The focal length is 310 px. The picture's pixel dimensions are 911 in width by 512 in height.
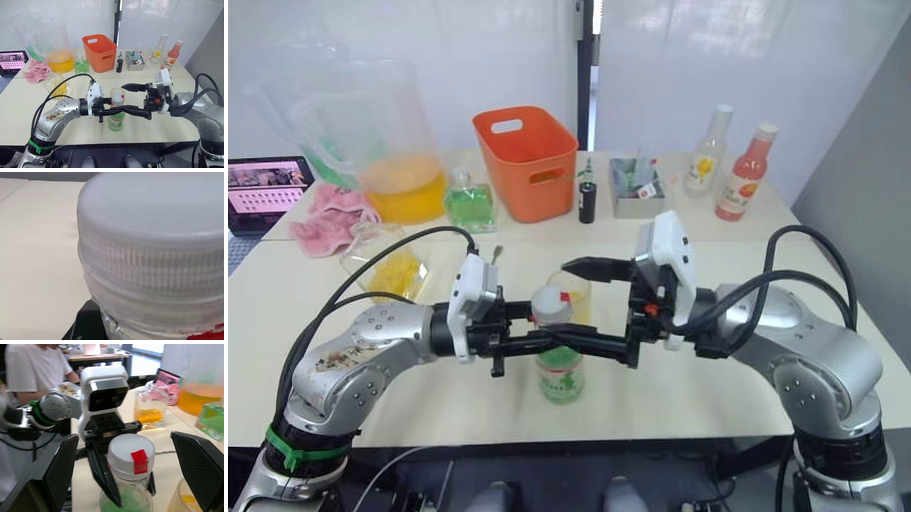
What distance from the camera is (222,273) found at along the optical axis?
4.9 cm

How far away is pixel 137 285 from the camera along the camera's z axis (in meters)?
0.05

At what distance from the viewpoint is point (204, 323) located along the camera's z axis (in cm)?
5.2

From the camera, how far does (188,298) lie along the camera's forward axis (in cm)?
5.0

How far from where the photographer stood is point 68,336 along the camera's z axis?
6.8cm
